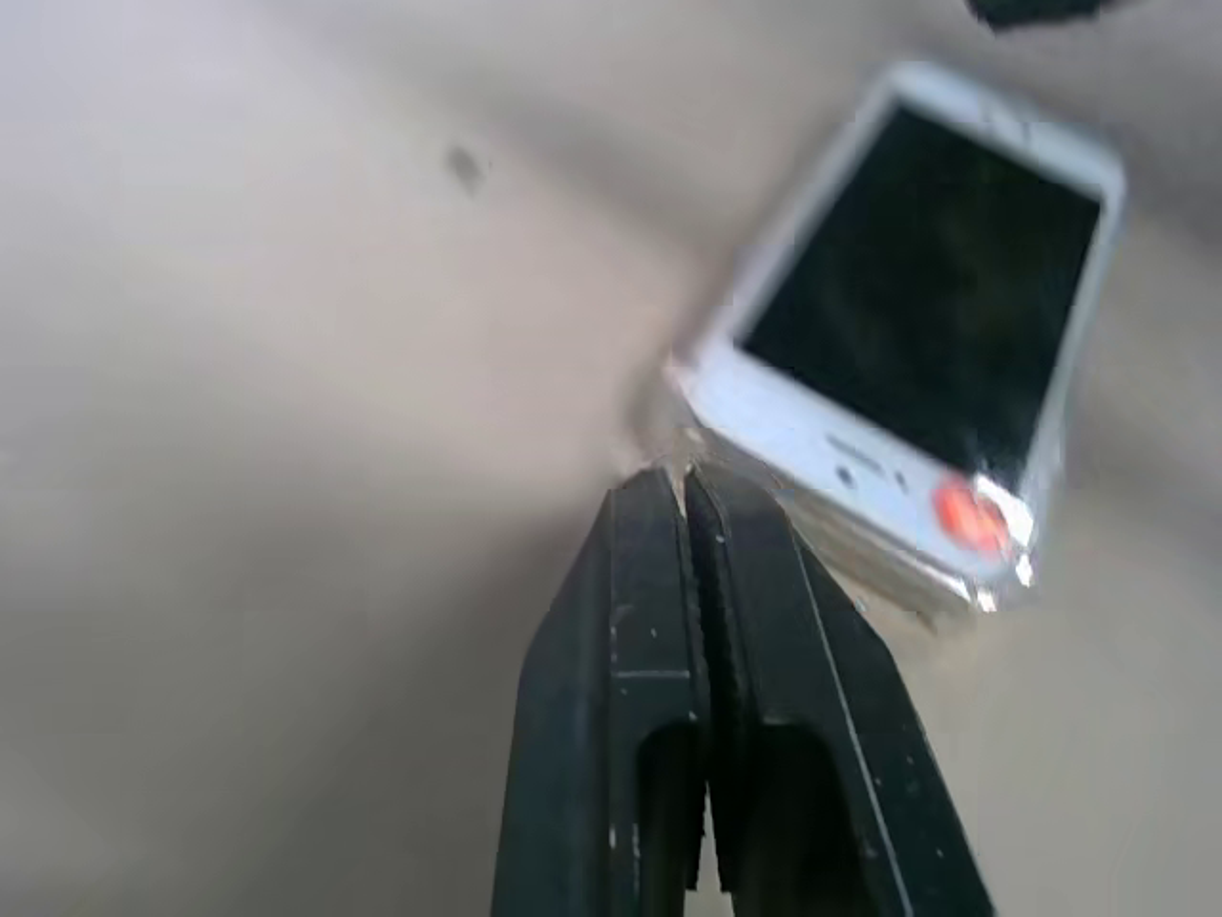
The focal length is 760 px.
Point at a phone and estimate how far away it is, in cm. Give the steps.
Pixel: (888, 354)
Endpoints: (761, 241), (1068, 395)
Size in the image = √((1068 - 761)² + (395 - 241)²) = 343 px
Actual size ≈ 6.0 cm
Distance from the camera = focal length × actual size / size in the image = 760 × 6.0 / 343 = 13.3 cm
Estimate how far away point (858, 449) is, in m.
0.116
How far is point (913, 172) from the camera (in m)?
0.153
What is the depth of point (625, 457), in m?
0.115
